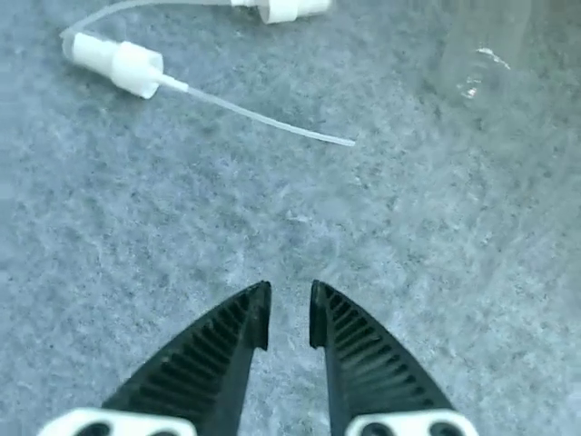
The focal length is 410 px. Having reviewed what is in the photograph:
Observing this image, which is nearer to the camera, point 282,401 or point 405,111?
point 282,401

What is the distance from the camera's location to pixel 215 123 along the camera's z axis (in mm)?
215

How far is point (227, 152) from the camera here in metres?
0.214

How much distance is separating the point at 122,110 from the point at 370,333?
16.9cm

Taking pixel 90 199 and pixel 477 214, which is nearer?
pixel 90 199

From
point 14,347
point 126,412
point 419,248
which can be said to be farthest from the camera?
point 419,248

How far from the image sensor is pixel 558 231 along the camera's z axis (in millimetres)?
250

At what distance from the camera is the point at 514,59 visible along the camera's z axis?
0.868ft

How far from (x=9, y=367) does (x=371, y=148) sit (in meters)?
0.205

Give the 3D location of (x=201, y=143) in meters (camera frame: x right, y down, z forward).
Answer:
(-0.052, -0.039, 0.212)

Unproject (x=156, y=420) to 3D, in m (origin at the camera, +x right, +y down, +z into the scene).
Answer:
(-0.026, 0.037, 0.074)

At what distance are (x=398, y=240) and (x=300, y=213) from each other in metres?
0.057

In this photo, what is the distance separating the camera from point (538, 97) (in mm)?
263

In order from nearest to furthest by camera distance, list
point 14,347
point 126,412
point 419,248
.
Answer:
point 126,412 < point 14,347 < point 419,248

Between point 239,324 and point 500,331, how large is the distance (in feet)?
0.591

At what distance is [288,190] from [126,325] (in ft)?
0.335

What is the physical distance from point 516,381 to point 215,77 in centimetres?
23.5

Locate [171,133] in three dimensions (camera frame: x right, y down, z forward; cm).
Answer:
(-6.6, -4.4, 20.9)

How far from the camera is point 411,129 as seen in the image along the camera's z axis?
0.240 metres

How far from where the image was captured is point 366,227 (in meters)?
0.224

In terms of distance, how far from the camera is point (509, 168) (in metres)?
0.250

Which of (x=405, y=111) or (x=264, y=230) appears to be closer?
(x=264, y=230)

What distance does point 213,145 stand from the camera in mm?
213
